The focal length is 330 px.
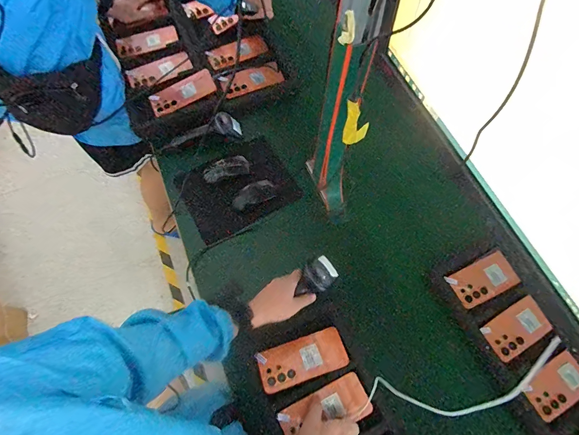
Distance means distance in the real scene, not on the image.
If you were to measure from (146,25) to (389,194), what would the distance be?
829 millimetres

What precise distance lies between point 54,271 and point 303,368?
1329mm

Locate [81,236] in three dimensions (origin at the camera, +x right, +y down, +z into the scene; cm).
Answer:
(-96.1, 8.9, 151.8)

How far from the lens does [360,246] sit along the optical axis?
0.731m

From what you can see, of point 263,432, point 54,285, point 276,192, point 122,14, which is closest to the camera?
point 263,432

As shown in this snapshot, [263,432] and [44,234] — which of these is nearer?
[263,432]

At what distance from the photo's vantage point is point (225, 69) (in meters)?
0.900

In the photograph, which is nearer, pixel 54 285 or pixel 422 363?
pixel 422 363

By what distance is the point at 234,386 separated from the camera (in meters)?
0.618

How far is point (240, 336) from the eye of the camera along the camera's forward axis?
0.645 metres

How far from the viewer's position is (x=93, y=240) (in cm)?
151.3

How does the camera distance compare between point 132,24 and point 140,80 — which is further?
point 132,24

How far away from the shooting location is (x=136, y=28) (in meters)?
0.938

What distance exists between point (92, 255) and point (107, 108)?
3.036 ft

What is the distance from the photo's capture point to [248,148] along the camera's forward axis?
2.590 feet

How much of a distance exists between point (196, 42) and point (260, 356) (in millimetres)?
836

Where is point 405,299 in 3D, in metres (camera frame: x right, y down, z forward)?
(0.248, 0.176, 0.707)

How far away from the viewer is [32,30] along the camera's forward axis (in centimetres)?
63.2

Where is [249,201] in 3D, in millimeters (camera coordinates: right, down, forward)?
(-94, -38, 772)

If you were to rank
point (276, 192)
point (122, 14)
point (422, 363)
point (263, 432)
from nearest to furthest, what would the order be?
point (263, 432) < point (422, 363) < point (276, 192) < point (122, 14)

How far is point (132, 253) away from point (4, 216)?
59.5 centimetres

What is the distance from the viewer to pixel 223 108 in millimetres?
819

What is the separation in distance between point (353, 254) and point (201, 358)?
391mm
